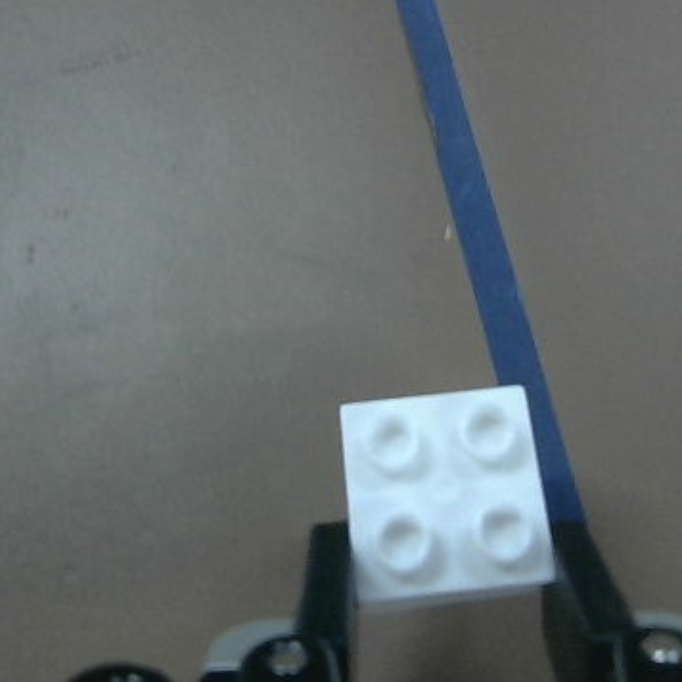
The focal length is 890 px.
Operator: Could you tell me whether the white block would fit into a gap 7 cm wide? True or false?
Robot: true
